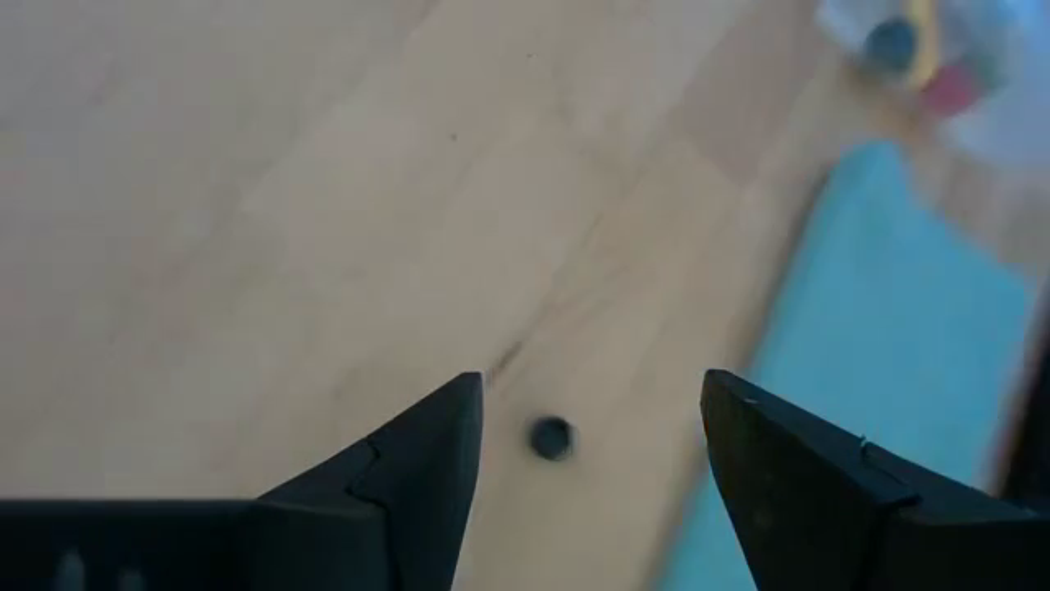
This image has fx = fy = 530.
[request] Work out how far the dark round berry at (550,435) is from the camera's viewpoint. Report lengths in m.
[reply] 0.199 m
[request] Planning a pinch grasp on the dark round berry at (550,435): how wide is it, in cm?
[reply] 1.7 cm
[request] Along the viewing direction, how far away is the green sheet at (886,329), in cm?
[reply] 25.5 cm
